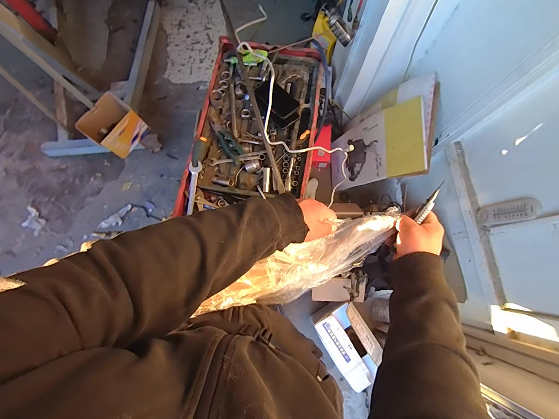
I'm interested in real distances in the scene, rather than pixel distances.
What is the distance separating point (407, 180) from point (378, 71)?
0.630 metres

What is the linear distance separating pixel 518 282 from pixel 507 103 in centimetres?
61.0

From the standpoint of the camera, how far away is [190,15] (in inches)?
73.69

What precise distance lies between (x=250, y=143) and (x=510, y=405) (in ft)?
3.306

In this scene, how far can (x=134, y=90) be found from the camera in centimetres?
153.4

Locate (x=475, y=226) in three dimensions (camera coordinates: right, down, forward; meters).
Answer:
(0.787, 0.067, 0.958)

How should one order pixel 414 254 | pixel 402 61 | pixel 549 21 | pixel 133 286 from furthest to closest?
pixel 402 61, pixel 549 21, pixel 414 254, pixel 133 286

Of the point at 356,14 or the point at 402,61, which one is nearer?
the point at 356,14

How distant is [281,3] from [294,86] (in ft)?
5.264

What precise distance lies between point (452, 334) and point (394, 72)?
1.299 metres

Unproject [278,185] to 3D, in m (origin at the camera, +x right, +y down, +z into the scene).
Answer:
(-0.002, -0.072, 0.721)

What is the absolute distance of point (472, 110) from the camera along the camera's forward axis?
3.007 feet

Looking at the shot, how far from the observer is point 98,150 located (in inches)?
58.18

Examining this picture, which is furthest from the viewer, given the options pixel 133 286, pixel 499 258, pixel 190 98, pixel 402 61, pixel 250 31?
pixel 250 31

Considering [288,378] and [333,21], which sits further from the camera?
[333,21]

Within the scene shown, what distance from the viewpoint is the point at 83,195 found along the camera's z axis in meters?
1.486

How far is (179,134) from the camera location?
1.582 meters

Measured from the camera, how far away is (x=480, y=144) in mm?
917

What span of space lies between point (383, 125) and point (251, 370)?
120.4 cm

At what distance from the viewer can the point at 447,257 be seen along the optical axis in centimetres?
110.8

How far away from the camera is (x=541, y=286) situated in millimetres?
761

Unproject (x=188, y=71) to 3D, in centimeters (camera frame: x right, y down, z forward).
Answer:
(-65.6, -100.0, 172.8)

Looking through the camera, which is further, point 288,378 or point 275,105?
point 275,105
